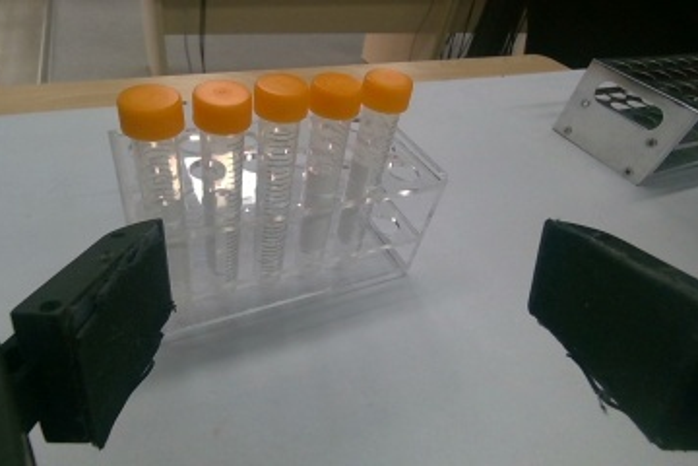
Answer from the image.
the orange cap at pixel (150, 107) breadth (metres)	0.020
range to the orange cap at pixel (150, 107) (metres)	0.135
